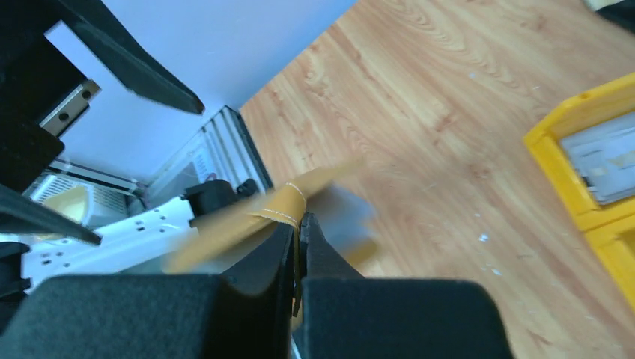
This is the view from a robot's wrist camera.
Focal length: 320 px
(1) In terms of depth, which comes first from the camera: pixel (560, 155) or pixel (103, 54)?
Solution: I'd say pixel (103, 54).
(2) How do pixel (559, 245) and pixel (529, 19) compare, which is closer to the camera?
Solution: Pixel (559, 245) is closer.
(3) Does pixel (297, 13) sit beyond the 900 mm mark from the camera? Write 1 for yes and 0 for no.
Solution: 0
